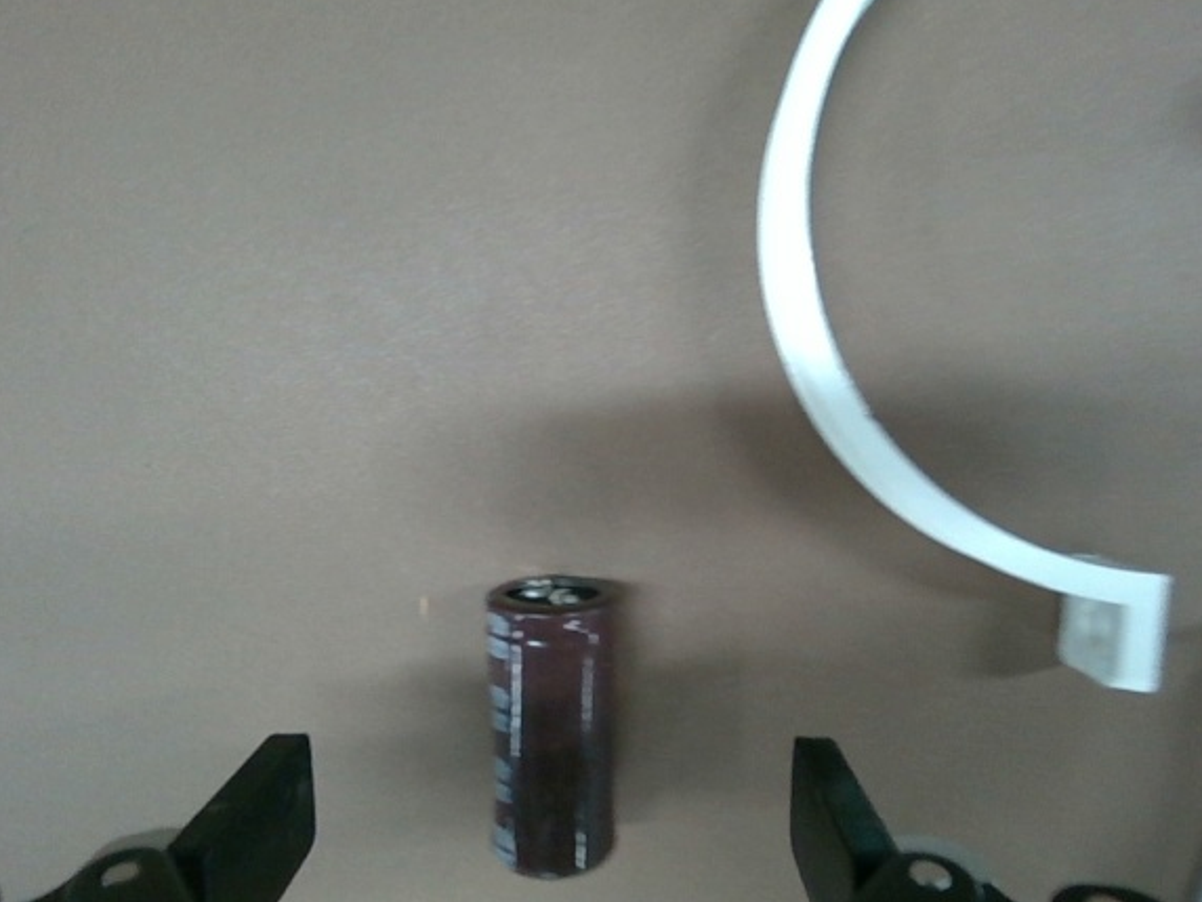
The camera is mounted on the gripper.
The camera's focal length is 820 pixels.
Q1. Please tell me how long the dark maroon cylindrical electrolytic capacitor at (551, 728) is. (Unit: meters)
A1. About 0.068 meters

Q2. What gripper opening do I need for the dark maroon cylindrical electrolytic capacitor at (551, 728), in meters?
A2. About 0.028 meters

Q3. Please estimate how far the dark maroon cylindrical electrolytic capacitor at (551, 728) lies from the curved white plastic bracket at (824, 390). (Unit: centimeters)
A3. About 9.3 centimeters

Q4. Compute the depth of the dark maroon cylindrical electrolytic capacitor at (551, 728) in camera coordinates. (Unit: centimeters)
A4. About 17.9 centimeters

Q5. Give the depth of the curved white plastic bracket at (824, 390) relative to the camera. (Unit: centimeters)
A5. About 16.5 centimeters

